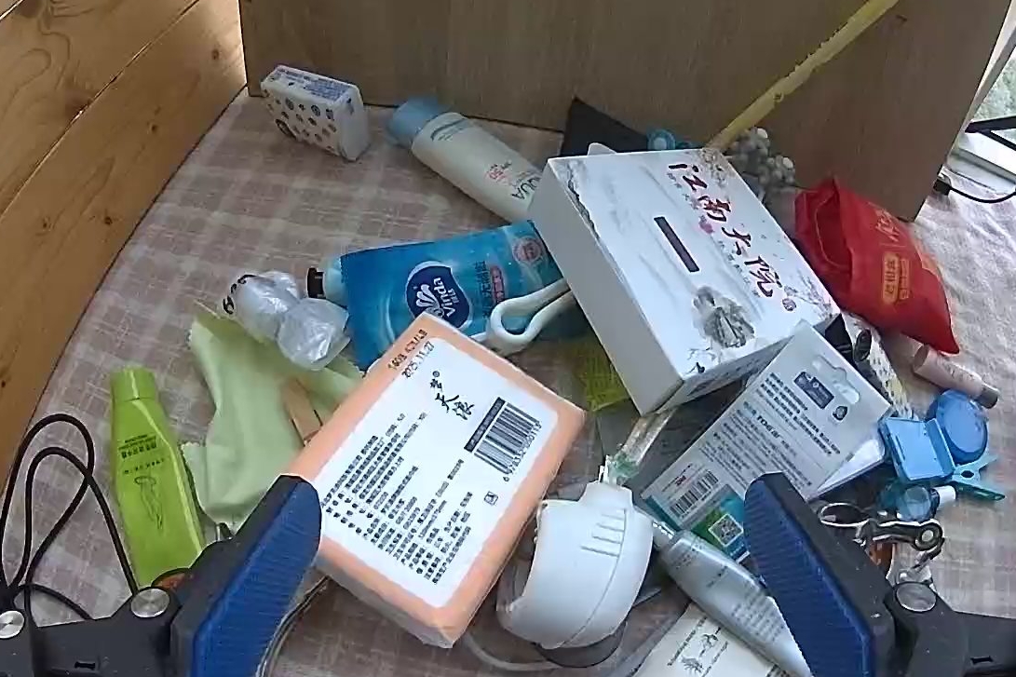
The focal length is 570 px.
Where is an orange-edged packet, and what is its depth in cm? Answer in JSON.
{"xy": [440, 480], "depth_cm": 19.9}
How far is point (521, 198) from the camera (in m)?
0.322
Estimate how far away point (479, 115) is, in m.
0.389
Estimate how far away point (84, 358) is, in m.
0.265
